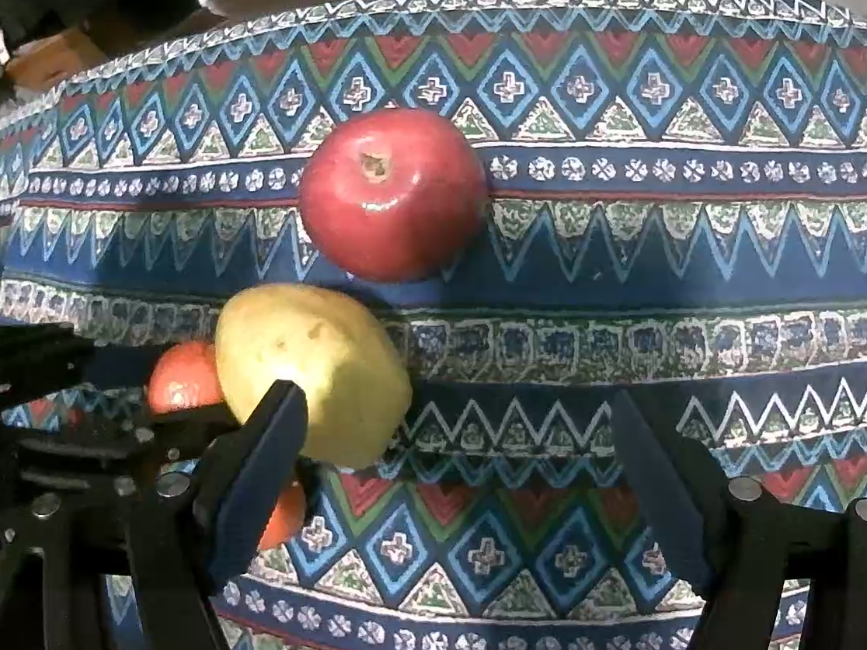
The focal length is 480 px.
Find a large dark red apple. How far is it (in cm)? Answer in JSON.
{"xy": [393, 189], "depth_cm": 15.6}
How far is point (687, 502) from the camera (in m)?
0.07
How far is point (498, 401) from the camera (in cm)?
18.6
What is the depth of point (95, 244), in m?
0.23
